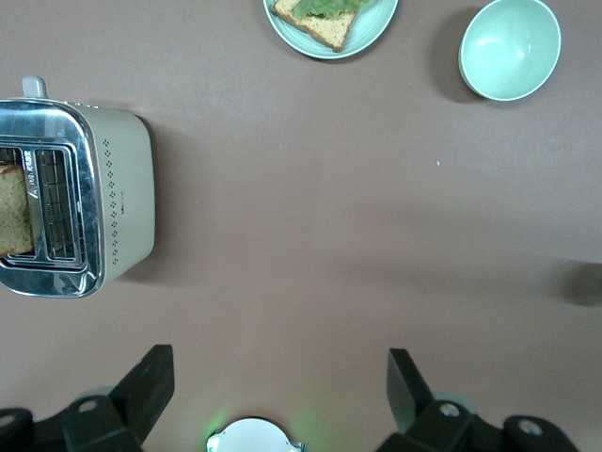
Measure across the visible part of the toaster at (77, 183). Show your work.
True span ≈ 25.4 cm
Endpoints: (77, 103), (77, 297)
Span in pixels = 297 - 103 = 194 px
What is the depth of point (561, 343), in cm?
65.6
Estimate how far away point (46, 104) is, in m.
0.42
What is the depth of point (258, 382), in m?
0.70
